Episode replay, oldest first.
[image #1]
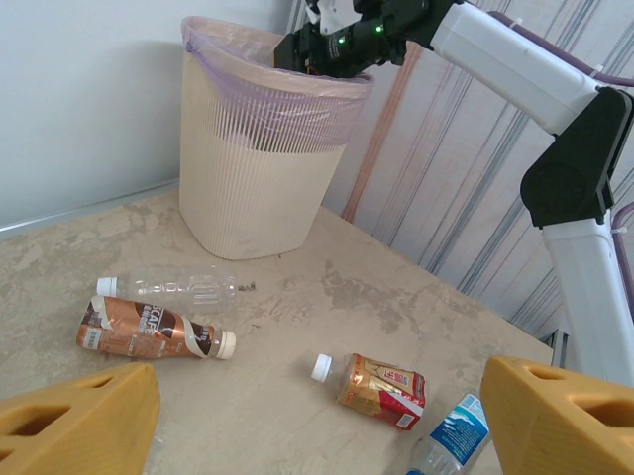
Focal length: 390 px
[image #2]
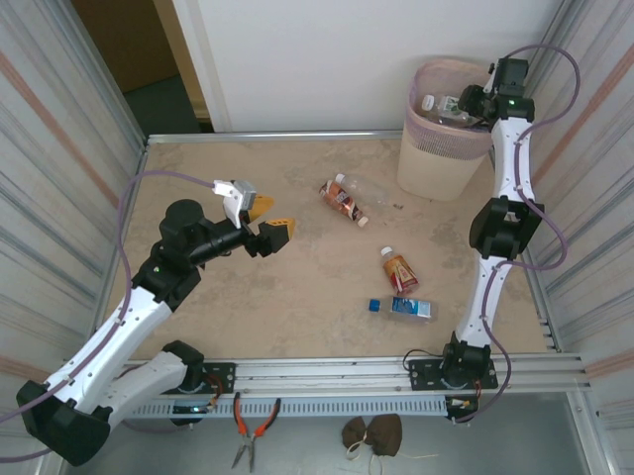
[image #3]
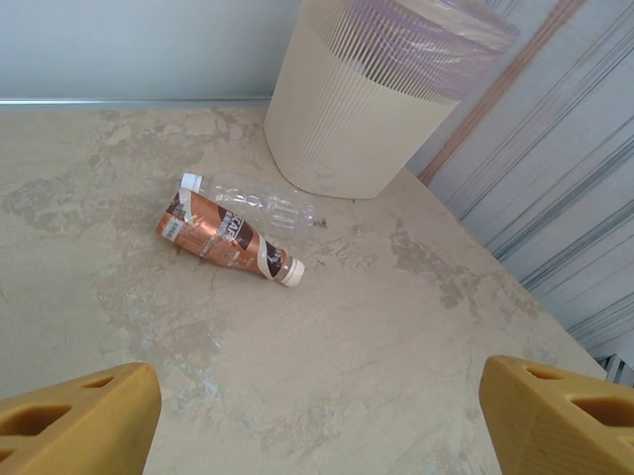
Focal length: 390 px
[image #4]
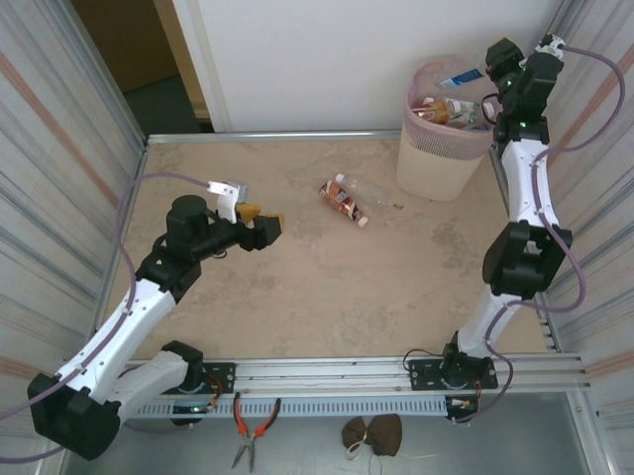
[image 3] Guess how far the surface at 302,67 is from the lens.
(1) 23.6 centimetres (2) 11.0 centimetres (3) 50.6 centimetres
(3)
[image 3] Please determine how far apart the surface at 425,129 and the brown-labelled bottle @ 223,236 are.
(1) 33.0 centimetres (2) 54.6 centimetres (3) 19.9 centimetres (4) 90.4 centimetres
(1)
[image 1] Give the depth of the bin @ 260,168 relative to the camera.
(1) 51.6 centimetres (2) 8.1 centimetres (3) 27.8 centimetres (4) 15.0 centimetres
(1)
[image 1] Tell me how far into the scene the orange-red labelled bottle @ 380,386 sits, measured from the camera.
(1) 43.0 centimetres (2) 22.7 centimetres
(1)
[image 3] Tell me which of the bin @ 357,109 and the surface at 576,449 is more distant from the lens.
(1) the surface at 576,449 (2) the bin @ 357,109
(2)
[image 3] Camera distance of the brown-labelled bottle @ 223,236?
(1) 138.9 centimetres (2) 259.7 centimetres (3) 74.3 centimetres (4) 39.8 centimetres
(4)
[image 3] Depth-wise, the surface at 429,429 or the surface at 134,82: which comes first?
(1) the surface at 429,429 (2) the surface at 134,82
(1)
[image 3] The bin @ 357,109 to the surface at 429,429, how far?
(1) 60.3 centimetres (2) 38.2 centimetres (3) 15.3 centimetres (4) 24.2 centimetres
(2)
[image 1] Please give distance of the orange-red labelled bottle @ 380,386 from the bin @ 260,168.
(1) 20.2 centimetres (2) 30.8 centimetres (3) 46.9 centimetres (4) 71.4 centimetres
(2)
